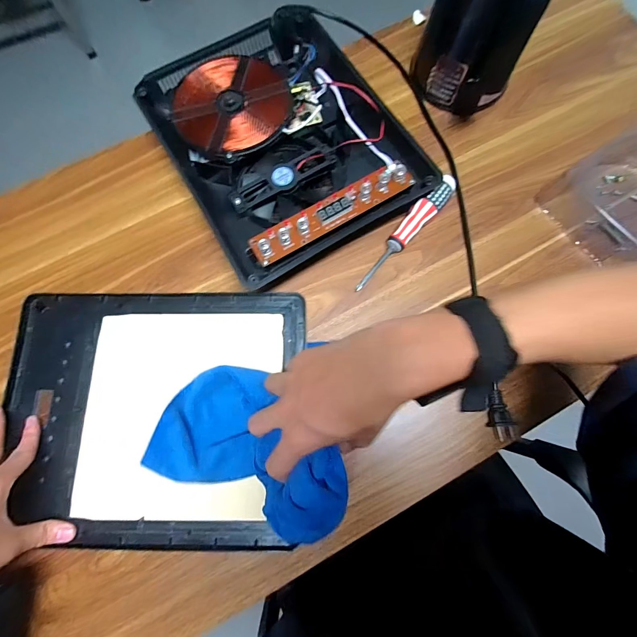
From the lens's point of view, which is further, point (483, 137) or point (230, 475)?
point (483, 137)

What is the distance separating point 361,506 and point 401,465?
0.207 feet

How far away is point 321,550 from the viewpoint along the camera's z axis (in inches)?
13.39

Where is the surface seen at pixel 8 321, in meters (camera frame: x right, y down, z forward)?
(-0.392, 0.004, 0.405)

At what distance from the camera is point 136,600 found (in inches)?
13.11

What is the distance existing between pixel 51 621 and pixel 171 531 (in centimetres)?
14.7

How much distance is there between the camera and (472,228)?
0.432 meters

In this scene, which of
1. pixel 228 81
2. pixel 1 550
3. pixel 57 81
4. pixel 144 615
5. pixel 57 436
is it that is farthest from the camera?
pixel 57 81

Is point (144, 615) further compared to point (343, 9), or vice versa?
point (343, 9)

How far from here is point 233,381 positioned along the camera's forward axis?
0.345 meters

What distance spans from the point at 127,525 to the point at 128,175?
1.462 feet

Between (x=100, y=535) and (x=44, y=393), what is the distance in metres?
0.175

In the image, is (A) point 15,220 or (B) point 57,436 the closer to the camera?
(B) point 57,436

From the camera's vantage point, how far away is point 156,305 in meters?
0.404

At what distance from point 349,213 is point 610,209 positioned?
1.228ft

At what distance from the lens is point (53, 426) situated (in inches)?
14.74

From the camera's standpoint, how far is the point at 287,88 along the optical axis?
42.9 centimetres

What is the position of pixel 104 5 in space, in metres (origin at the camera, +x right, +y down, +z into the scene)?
(-1.018, -1.489, 1.523)

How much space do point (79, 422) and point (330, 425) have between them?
0.317 metres

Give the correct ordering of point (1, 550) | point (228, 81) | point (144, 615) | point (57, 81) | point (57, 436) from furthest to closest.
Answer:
point (57, 81) > point (228, 81) > point (57, 436) > point (144, 615) > point (1, 550)

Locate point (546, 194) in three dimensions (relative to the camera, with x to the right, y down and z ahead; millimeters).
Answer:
(310, -169, 436)

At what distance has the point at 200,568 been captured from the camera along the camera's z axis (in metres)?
0.337

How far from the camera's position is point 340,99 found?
1.369ft
